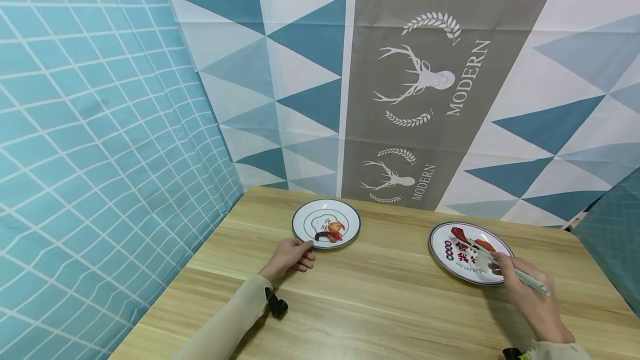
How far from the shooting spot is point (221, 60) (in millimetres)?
533

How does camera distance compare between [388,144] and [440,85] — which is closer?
[440,85]

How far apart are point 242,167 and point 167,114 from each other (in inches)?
11.00

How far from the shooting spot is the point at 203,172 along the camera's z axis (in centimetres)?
65.3

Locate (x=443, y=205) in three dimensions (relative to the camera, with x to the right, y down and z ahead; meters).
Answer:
(0.356, 0.085, 0.698)

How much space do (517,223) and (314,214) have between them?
0.593 meters

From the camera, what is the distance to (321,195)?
30.81 inches

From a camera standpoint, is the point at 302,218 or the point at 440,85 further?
the point at 302,218

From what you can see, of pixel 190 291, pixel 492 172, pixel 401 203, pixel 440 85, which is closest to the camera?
pixel 440 85

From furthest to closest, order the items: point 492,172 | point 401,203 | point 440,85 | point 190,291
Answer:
point 401,203
point 492,172
point 190,291
point 440,85

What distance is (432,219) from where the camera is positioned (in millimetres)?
701

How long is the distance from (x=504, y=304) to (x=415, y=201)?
1.082ft

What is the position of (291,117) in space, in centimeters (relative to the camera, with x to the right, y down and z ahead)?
(-8.9, -18.0, 61.0)

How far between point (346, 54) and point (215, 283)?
633 mm

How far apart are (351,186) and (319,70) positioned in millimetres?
384

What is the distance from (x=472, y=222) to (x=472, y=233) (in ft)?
0.231

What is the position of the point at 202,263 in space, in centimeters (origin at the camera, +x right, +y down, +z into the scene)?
(-31.2, 23.7, 58.8)

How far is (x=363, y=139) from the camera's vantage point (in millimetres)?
602

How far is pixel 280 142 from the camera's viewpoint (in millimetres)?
683

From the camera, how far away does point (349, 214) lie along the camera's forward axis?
2.296ft

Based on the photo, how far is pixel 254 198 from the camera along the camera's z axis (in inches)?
31.28

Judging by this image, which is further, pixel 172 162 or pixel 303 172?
pixel 303 172

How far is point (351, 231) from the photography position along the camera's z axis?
65.4cm
